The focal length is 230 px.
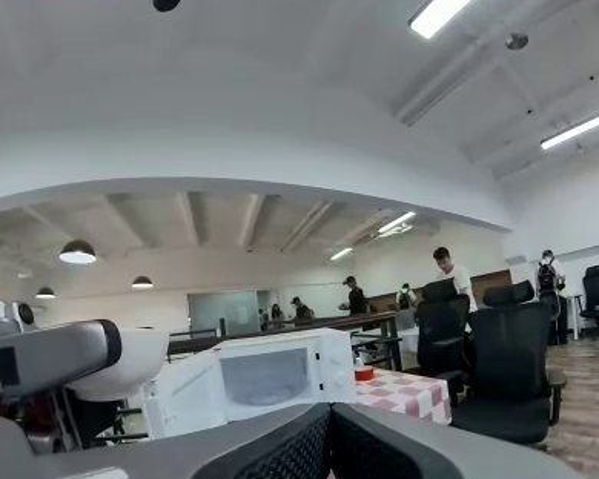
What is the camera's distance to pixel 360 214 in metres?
5.51

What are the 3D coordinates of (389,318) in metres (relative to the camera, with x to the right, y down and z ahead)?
(0.797, 0.694, 1.875)

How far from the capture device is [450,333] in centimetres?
132.7

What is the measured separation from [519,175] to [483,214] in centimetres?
166.6

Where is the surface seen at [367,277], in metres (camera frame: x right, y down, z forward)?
(1.819, 0.981, 5.944)

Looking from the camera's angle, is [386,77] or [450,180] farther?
[450,180]

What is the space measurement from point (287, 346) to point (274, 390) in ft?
0.92

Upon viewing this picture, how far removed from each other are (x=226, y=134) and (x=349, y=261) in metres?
4.94

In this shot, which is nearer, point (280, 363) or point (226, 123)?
point (280, 363)

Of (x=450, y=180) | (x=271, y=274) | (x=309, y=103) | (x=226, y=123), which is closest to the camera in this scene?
(x=226, y=123)

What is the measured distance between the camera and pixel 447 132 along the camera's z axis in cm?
306.2

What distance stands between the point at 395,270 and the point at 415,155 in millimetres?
3424

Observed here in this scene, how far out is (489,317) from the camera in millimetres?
1103

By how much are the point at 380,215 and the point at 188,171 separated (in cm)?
459.2

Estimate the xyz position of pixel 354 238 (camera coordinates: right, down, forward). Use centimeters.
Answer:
(137.8, -3.9, 582.5)

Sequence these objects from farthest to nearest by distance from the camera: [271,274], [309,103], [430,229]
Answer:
[271,274]
[430,229]
[309,103]

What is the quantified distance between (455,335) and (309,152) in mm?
1931

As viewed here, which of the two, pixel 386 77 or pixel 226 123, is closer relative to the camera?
pixel 226 123

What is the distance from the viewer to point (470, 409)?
0.82 m

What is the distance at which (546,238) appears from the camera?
9.279 feet

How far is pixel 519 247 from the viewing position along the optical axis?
3254 mm

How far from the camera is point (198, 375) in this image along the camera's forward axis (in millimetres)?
503

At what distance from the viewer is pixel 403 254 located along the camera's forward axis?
5594 millimetres
